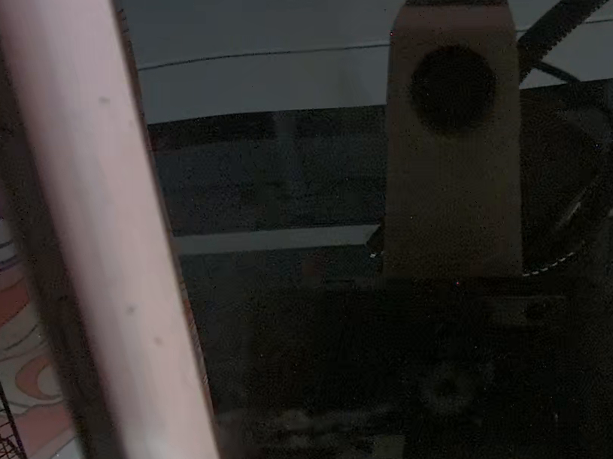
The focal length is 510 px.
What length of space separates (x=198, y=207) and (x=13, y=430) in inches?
1.91

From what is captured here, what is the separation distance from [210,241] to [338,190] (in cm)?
2.1

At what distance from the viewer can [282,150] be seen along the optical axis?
7.8 cm

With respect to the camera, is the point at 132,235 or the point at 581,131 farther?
the point at 132,235

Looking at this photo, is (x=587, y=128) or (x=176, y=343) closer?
(x=587, y=128)

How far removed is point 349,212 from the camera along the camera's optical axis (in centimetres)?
7.7

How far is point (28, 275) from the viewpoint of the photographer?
3.51 inches

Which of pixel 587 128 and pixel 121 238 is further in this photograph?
pixel 121 238

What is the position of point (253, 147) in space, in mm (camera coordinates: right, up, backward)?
(-7, 11, -79)

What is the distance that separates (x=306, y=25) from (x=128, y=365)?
5.9 cm

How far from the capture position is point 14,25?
3.30 inches

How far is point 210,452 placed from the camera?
94mm

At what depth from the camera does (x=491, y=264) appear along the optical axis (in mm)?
73

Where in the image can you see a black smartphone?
[393, 132]

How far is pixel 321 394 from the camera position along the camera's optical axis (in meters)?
0.083

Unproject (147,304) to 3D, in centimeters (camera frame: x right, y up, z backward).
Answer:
(-2.4, -1.2, -9.0)

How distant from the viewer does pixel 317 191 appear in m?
0.078
